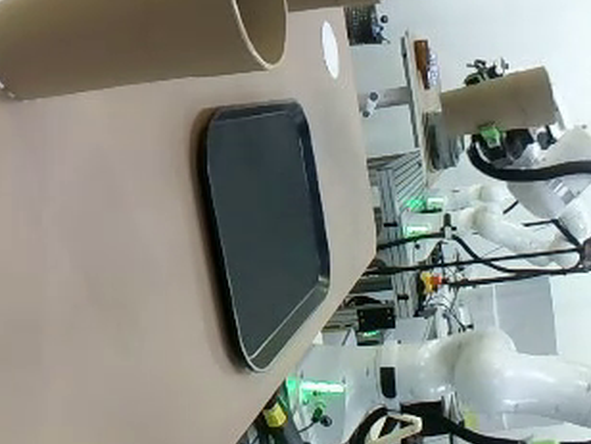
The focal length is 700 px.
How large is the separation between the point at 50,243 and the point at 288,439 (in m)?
0.73

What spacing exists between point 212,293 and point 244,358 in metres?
0.07

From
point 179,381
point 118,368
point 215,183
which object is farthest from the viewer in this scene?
point 215,183

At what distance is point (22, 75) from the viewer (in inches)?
14.44

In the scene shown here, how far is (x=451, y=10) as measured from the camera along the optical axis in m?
3.85

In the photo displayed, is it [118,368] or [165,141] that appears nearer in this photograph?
[118,368]

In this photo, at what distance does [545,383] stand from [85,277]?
34.17 inches

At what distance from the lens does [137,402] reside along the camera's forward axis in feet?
1.61

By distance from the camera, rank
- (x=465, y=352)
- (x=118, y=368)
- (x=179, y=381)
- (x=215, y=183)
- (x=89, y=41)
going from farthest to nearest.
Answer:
1. (x=465, y=352)
2. (x=215, y=183)
3. (x=179, y=381)
4. (x=118, y=368)
5. (x=89, y=41)

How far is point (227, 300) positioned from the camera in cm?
66.3

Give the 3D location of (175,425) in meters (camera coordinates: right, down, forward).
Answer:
(-0.099, 0.165, 0.544)

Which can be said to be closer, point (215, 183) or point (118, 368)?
point (118, 368)

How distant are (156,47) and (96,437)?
258 millimetres

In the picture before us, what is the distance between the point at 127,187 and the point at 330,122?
2.431 feet

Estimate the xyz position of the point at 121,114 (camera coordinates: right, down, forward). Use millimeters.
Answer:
(-133, -82, 516)

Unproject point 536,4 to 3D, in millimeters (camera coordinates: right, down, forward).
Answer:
(1387, -1266, 3746)

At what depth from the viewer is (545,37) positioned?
3785 mm

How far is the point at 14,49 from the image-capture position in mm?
357

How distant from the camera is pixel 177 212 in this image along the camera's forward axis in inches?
23.32

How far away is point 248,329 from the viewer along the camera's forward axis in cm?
70.8

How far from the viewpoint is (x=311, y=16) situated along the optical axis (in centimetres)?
116.2

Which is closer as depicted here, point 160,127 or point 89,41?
point 89,41

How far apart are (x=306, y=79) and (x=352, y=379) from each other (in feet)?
1.64
